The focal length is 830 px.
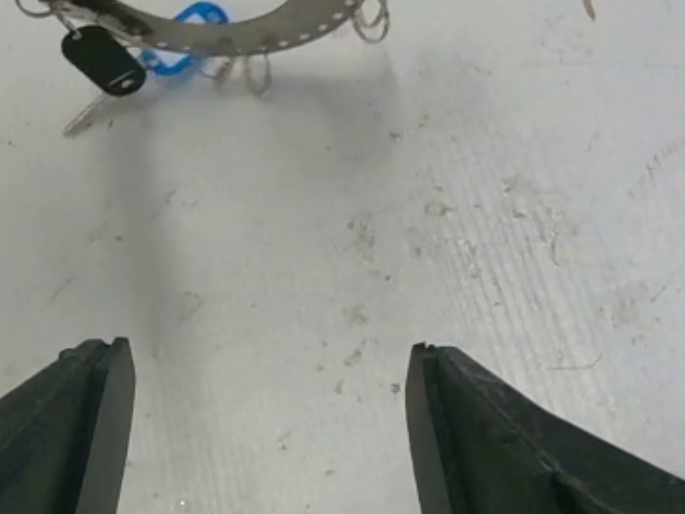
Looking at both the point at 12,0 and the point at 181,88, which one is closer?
the point at 181,88

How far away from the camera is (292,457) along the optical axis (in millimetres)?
326

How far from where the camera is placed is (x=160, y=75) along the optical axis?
39.5cm

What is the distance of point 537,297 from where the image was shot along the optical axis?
1.082 ft

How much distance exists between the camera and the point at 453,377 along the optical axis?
11.9 centimetres

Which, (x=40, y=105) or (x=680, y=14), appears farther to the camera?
(x=40, y=105)

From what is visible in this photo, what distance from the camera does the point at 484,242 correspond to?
34.0cm

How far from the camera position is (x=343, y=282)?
34.6 centimetres

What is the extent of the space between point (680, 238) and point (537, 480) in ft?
0.885

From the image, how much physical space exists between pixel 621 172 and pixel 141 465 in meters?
0.228

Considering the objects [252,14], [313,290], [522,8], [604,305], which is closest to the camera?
[604,305]

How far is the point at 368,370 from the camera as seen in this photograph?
0.332m

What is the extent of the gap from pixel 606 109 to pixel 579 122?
0.012 meters

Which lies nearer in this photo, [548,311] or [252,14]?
[548,311]

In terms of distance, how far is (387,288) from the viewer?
1.121 ft

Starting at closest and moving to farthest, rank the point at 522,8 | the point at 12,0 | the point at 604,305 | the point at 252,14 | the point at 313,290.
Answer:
the point at 604,305 < the point at 313,290 < the point at 522,8 < the point at 252,14 < the point at 12,0

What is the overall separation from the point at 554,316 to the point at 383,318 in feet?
0.218

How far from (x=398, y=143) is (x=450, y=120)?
2.4 cm

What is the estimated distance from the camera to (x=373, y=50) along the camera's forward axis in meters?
0.379

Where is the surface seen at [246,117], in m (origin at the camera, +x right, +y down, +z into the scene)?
(-0.045, -0.064, 0.379)

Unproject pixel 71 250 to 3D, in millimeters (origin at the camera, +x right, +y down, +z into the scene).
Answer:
(-125, -3, 374)

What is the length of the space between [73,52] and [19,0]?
4.39 inches

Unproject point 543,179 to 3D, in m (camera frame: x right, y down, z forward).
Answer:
(0.082, -0.032, 0.345)
